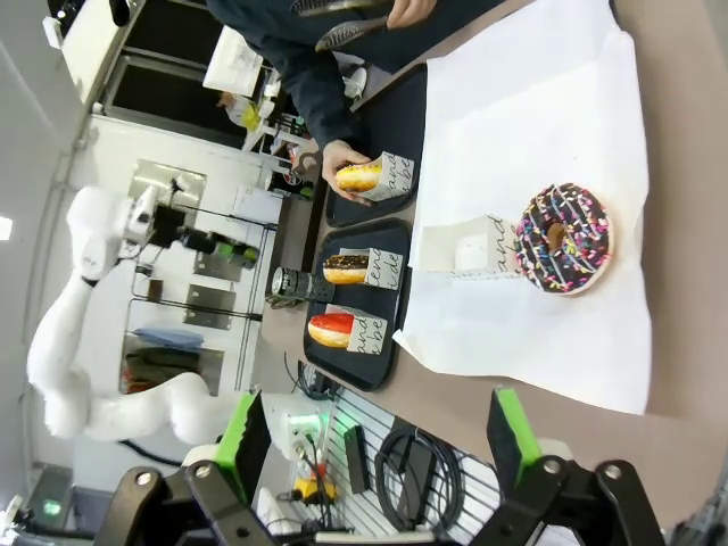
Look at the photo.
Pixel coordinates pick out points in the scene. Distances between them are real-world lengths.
The vector from the spot at <221, 319> to the spot at <589, 506> has a length of four hundred forty-four centimetres.
The Euclidean distance from the spot at <306, 424> to the spot at <88, 498> measures three hundred seventy-eight centimetres.
Along the camera's viewing axis, the spot at <221, 319> is four hundred twenty-five centimetres out.
Measured point to point, the spot at <58, 519> and the spot at <620, 311> are four hundred fifty-five centimetres apart.
The spot at <620, 311> lies at roughly twenty-six centimetres from the camera.
The range from the camera to the spot at <306, 424> is ninety-five centimetres.
Seen from the camera, the spot at <589, 506> lies at a depth of eight centimetres.
